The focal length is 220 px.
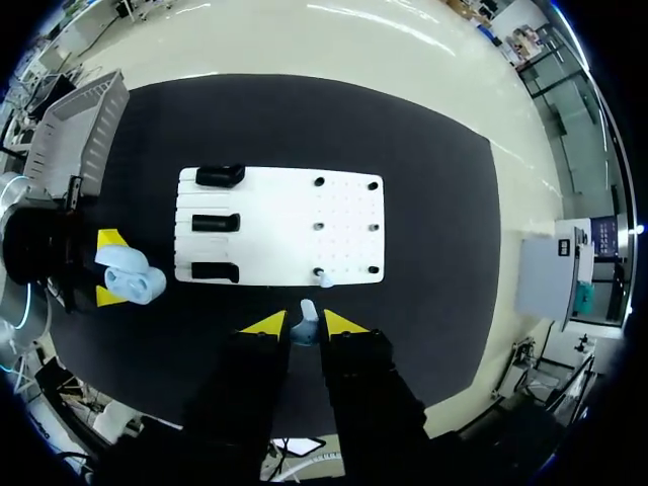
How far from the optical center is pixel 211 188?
0.261 m

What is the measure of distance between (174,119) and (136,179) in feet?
0.371

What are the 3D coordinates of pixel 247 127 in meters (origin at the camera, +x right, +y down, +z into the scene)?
(-0.094, -0.160, 0.276)

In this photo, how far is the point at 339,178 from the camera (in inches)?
11.55

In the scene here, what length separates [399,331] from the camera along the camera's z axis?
0.307 meters

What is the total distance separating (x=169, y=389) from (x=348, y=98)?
587 mm

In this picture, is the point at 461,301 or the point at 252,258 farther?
the point at 461,301

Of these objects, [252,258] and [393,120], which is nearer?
[252,258]

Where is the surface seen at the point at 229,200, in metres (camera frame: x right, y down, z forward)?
(-0.108, -0.046, 0.265)

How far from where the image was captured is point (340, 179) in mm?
293

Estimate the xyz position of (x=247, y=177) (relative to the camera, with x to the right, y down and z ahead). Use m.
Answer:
(-0.085, -0.078, 0.270)

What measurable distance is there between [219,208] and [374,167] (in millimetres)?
232

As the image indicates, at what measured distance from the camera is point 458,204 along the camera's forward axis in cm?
33.9

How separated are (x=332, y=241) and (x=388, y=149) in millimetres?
180

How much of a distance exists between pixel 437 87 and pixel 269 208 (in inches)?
19.52

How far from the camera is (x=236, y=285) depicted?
26.5cm

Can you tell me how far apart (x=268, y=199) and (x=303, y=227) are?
0.190 ft

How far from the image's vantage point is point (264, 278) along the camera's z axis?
0.888 feet

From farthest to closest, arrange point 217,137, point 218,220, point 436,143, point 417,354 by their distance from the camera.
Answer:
point 436,143
point 417,354
point 217,137
point 218,220

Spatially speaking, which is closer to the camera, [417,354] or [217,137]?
[217,137]

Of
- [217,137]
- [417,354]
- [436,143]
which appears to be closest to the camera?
[217,137]

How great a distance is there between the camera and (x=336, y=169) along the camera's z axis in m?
0.296

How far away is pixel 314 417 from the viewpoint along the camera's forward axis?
0.276 m
